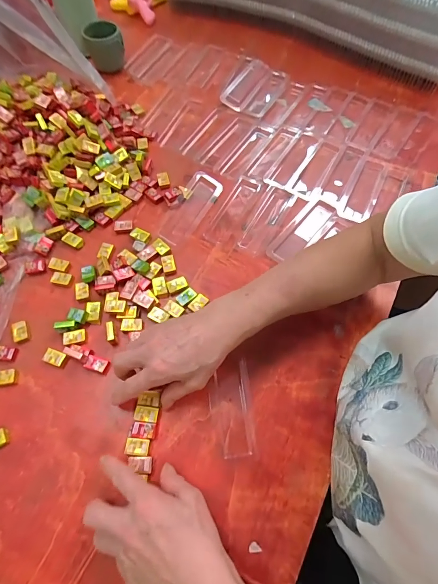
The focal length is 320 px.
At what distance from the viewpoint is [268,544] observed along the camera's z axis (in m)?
0.302

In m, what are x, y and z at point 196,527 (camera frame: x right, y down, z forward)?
(-0.018, 0.195, 0.256)

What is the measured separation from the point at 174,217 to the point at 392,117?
1.430ft

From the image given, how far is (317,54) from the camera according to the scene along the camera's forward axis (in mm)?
691

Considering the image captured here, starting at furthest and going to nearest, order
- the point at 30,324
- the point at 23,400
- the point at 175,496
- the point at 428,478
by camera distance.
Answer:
the point at 30,324 > the point at 23,400 > the point at 175,496 > the point at 428,478

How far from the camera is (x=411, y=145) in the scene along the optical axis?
0.551 m

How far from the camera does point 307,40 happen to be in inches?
26.81

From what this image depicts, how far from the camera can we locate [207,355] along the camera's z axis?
1.058ft

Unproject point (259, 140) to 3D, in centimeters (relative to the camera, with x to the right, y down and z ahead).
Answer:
(7.0, -25.6, 56.9)

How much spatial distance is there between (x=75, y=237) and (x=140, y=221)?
0.095m

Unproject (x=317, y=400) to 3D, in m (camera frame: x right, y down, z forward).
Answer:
(0.115, 0.128, 0.368)

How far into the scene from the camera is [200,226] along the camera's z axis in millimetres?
485

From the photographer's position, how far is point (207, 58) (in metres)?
0.725

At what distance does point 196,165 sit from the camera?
53.9cm

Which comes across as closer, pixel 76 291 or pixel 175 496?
pixel 175 496

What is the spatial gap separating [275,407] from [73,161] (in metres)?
0.458

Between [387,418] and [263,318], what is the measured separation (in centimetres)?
14.2

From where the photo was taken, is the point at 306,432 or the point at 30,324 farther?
the point at 30,324

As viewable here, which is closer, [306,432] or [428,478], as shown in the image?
[428,478]

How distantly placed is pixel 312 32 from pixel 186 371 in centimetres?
72.0

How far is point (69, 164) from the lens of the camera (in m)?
0.511

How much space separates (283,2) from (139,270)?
63.4 cm

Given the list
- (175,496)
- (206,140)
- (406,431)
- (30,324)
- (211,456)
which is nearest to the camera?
(406,431)
